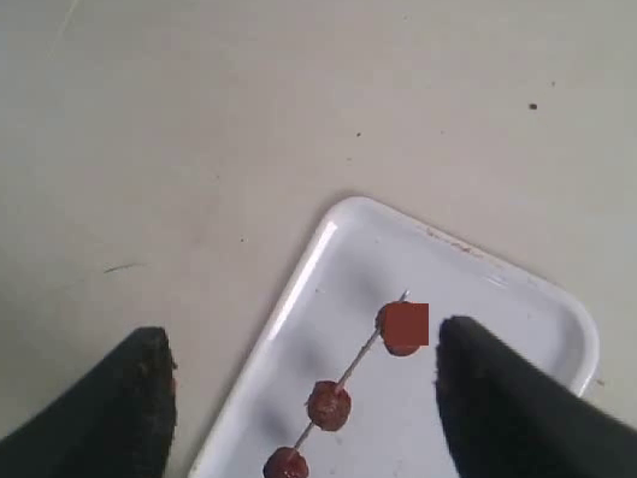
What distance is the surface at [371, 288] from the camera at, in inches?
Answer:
15.4
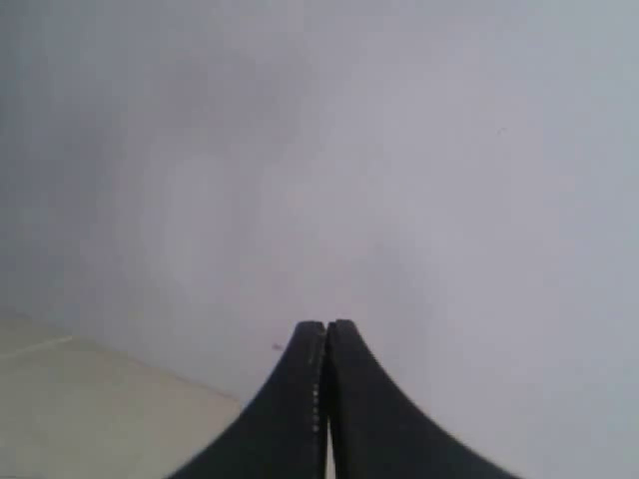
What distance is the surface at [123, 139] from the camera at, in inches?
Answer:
38.9
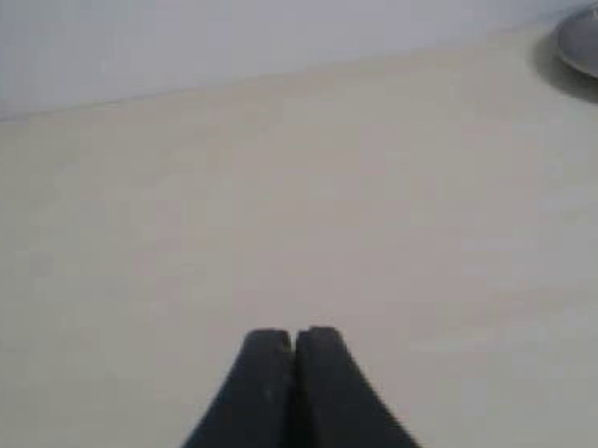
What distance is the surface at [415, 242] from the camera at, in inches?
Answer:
17.9
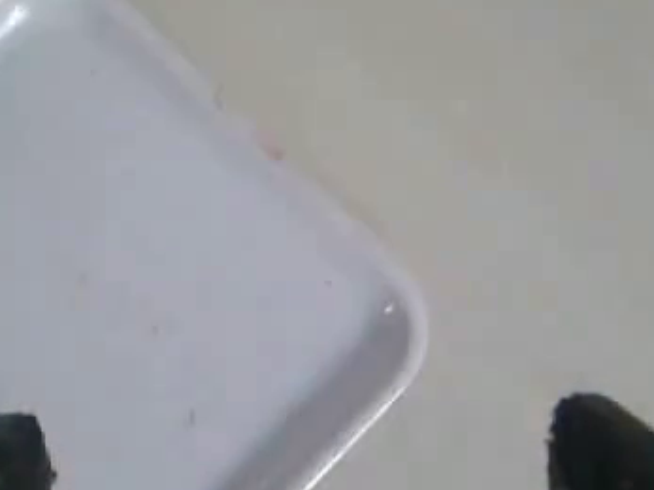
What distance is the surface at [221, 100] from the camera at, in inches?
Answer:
12.2
